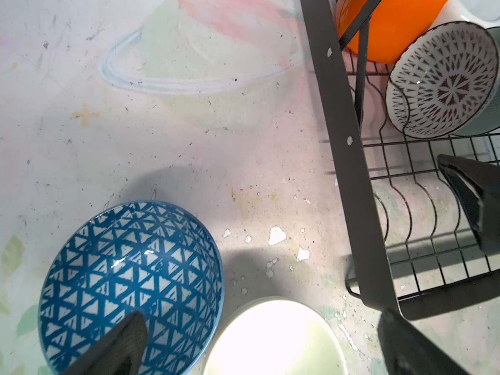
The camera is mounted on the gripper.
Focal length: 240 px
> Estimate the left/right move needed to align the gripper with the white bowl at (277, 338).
Right by 1.6 centimeters
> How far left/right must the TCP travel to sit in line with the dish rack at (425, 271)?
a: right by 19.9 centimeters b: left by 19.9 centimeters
a
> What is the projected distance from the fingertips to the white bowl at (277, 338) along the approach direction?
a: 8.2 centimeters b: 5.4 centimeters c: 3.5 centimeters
a
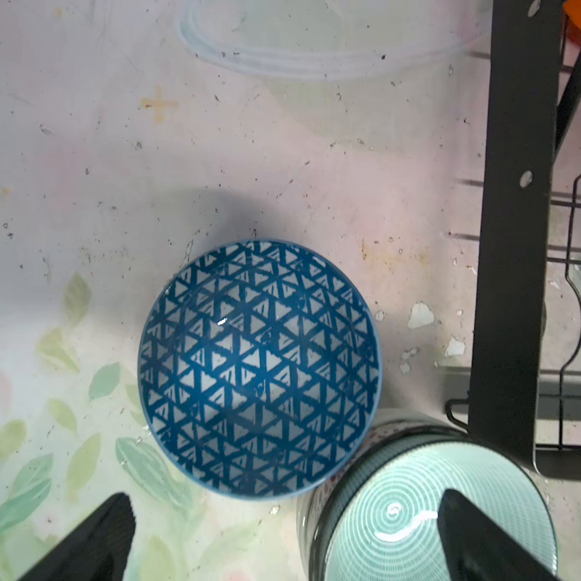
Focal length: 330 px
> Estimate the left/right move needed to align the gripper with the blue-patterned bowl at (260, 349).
Left by 1.5 centimeters
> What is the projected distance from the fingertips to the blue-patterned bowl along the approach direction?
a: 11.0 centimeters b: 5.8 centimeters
a
